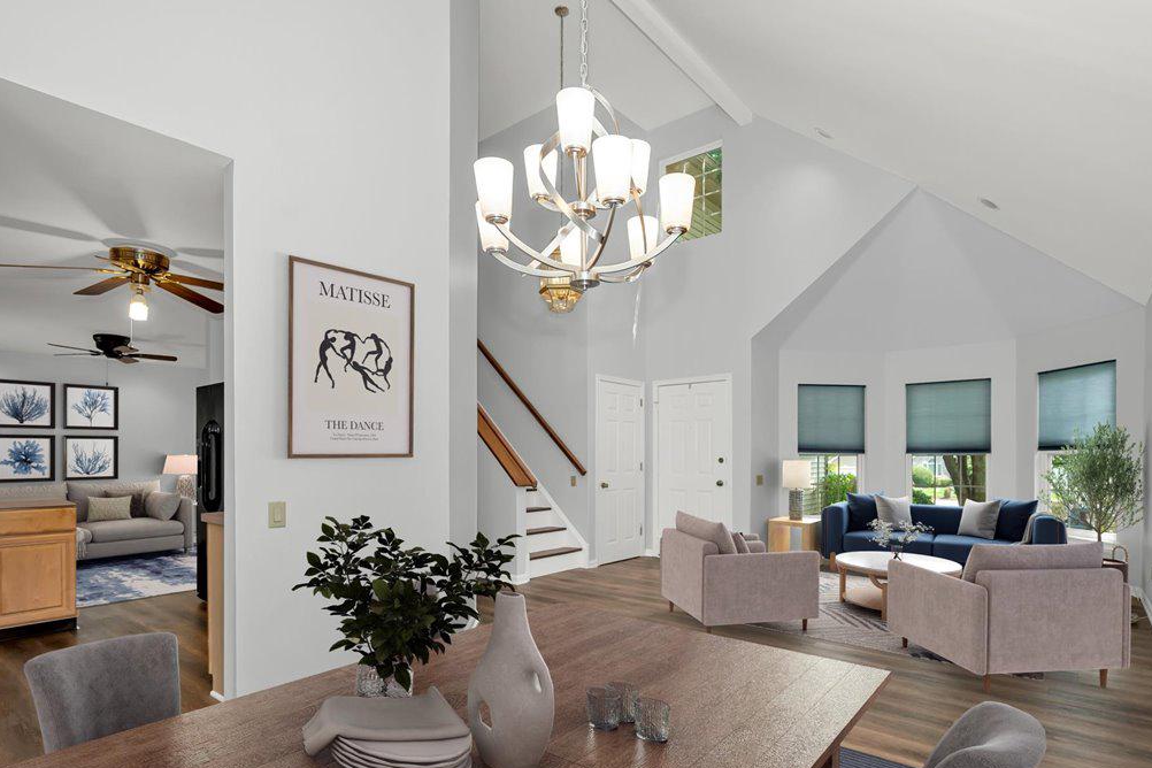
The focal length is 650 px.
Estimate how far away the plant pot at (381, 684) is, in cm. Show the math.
Endpoints: (355, 680), (412, 686)
Physical span ≈ 11.3 cm
Span in the image = √((412 − 355)² + (686 − 680)²) = 57 px
Depth = focal length × physical span / span in the image = 650 × 11.3 / 57 = 128.9 cm
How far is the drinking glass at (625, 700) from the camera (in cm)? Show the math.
Endpoints: (620, 682), (632, 724)
Physical span ≈ 8.9 cm
Span in the image = √((632 − 620)² + (724 − 682)²) = 44 px
Depth = focal length × physical span / span in the image = 650 × 8.9 / 44 = 131.5 cm
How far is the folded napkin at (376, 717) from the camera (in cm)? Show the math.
Endpoints: (302, 732), (459, 716)
Physical span ≈ 28.1 cm
Span in the image = √((459 − 302)² + (732 − 716)²) = 158 px
Depth = focal length × physical span / span in the image = 650 × 28.1 / 158 = 115.6 cm
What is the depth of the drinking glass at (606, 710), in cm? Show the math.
Endpoints: (605, 684), (605, 732)
Physical span ≈ 9.4 cm
Span in the image = 732 − 684 = 48 px
Depth = focal length × physical span / span in the image = 650 × 9.4 / 48 = 127.3 cm
